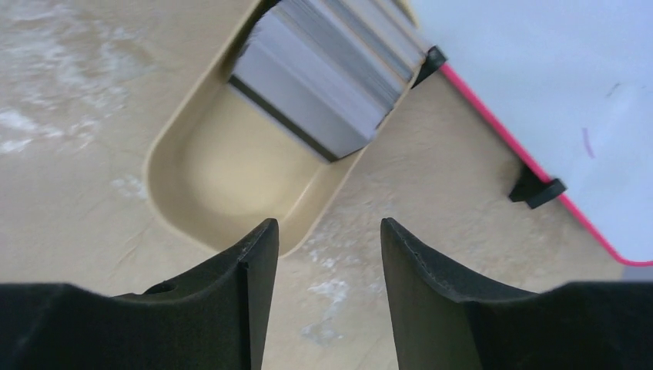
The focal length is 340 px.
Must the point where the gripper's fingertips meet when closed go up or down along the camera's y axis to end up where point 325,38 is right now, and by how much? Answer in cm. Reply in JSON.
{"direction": "up", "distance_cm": 9.6}

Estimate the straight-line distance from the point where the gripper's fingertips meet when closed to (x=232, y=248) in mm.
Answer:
53

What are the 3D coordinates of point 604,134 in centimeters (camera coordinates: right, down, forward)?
(19.8, -4.1, 24.0)

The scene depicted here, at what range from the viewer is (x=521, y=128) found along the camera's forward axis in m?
0.251

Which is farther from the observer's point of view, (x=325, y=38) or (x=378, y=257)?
(x=378, y=257)

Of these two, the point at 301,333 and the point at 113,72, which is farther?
the point at 301,333

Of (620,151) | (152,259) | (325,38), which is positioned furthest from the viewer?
(620,151)

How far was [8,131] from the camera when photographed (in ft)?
0.613

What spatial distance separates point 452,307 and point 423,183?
0.730 ft

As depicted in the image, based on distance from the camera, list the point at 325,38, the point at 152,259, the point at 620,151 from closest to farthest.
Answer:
the point at 325,38
the point at 152,259
the point at 620,151

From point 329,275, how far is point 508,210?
0.180 metres

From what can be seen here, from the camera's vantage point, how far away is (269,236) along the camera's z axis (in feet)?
0.416

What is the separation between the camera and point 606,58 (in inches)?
8.36

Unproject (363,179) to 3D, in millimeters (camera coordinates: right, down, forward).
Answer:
(24, -8, 260)

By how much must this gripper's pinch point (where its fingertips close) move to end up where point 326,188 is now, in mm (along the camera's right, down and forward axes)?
(-3, -17, 78)

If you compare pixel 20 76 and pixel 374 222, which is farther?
pixel 374 222

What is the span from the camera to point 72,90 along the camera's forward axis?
0.193 m

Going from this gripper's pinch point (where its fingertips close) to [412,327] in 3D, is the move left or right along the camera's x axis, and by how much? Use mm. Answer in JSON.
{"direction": "right", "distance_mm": 24}

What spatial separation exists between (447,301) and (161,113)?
8.12 inches

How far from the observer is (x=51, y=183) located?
197 millimetres

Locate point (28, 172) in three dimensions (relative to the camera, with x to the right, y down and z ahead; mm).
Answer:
(-178, -11, 193)

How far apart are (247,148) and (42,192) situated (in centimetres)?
12.3

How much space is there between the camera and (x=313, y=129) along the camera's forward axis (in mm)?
212

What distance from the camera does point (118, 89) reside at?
0.200m

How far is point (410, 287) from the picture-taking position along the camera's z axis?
9.4cm

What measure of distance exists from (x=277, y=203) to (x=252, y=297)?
14.0cm

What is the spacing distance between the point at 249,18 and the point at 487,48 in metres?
0.155
